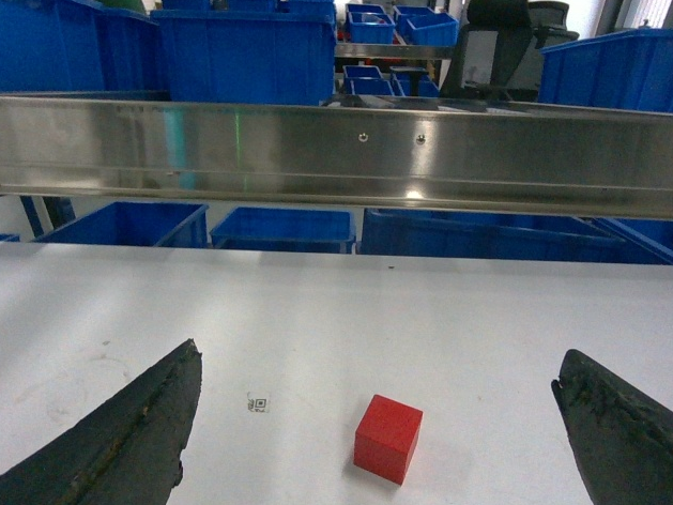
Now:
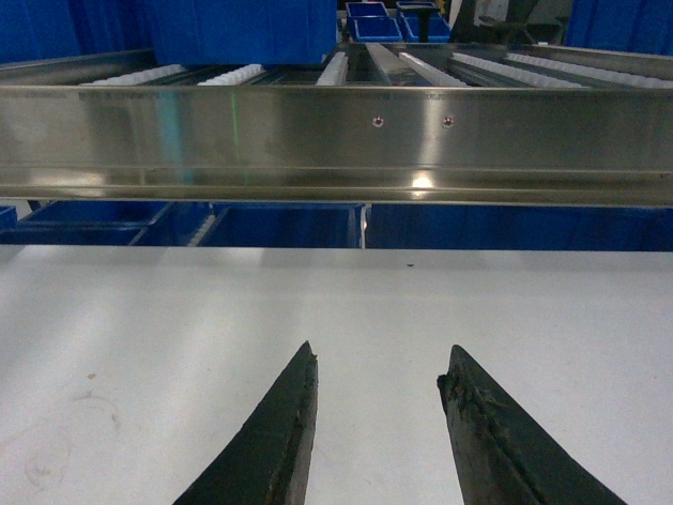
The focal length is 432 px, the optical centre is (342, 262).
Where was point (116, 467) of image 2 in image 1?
hidden
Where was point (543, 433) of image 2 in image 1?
on the gripper
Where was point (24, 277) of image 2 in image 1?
[45, 268]
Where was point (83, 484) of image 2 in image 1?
hidden
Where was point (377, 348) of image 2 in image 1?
[359, 328]
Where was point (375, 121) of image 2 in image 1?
[360, 136]
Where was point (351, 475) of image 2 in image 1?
[332, 419]
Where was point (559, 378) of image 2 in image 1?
[517, 354]
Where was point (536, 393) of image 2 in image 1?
[496, 365]
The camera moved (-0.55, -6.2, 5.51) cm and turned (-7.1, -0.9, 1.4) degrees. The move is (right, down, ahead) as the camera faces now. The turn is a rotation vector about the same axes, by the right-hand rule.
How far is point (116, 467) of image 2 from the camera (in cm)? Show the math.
Same point in image 1: hidden, so can't triangulate
Depth ≈ 28.6 cm
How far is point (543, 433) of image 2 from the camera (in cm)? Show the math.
Same point in image 1: it moves with the camera, so can't triangulate
Depth ≈ 7.3 cm
